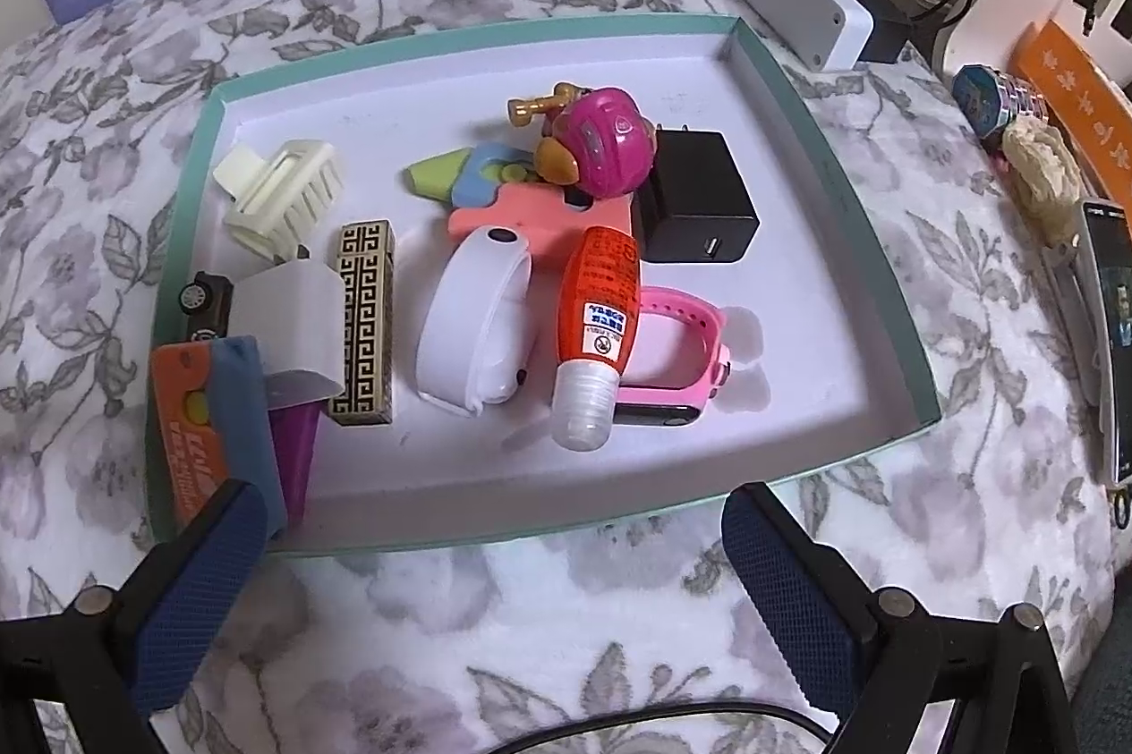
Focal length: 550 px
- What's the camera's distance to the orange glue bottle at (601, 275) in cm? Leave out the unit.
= 17.4
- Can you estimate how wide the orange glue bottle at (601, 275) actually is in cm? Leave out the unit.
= 2.4
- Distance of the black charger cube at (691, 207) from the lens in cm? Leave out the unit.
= 19.3
